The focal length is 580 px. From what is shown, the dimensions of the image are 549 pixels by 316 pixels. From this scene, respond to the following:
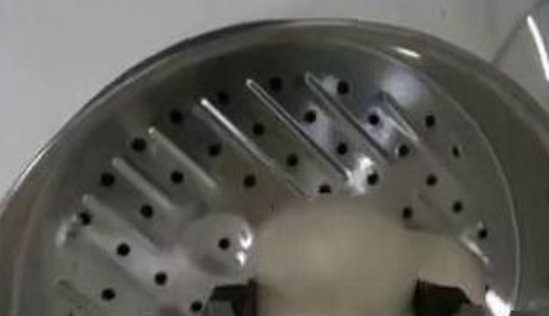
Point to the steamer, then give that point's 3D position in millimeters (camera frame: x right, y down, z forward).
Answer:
(161,165), at (-56, 3, 291)

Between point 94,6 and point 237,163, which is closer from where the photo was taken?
point 237,163

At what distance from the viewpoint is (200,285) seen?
12.06 inches

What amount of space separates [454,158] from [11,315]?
0.781 feet

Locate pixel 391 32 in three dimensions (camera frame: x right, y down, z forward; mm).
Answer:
(47, -50, 228)

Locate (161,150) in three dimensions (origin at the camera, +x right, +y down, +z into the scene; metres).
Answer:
(-0.055, -0.003, 0.290)

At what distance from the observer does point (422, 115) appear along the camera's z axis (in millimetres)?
313

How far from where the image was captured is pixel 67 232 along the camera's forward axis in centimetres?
28.8

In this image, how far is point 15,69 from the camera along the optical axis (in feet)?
1.339

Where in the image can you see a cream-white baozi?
(334,269)

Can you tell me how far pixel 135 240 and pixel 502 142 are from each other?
20.1 cm

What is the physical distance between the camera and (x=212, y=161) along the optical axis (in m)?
0.295

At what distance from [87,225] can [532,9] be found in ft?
1.277

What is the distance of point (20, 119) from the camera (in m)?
0.415

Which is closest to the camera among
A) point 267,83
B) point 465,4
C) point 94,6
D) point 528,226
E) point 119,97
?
point 119,97

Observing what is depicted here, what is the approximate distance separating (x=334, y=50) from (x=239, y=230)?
0.105 metres

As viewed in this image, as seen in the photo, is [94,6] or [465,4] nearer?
[94,6]

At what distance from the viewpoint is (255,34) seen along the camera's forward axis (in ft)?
0.734

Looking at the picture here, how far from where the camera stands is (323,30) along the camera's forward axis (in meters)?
0.225
